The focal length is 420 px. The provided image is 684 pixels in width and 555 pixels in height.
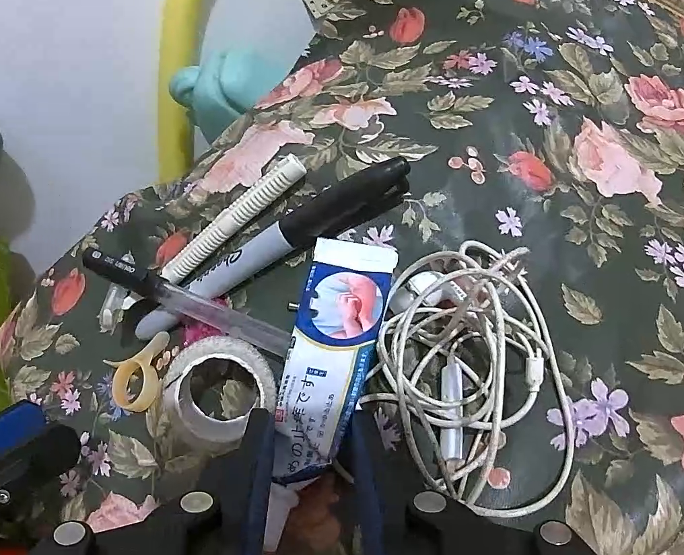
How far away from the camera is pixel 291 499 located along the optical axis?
0.371 feet

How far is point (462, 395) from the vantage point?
0.388 feet

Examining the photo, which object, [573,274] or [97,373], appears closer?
[573,274]

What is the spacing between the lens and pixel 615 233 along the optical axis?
139 millimetres

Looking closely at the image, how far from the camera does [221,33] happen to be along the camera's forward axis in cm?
67.9

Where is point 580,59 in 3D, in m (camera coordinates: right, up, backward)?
(0.126, 0.117, -0.170)

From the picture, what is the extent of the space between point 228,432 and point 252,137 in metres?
0.132

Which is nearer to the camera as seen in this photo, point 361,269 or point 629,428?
point 629,428

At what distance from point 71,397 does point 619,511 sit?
0.223 m

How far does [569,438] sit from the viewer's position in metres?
0.100

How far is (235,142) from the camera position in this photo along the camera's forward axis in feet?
0.686

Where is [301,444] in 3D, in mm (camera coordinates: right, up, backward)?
(-11, -46, -109)

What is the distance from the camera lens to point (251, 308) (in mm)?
151

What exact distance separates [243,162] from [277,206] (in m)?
0.031

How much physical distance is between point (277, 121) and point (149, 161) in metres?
0.716

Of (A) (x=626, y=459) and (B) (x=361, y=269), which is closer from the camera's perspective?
(A) (x=626, y=459)

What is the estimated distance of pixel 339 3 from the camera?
0.233 m

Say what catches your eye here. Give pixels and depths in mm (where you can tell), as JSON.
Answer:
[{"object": "white tape roll", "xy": [217, 395], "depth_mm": 145}, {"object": "tangled white cable", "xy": [480, 362]}, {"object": "floral bedspread", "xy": [621, 160], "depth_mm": 154}]
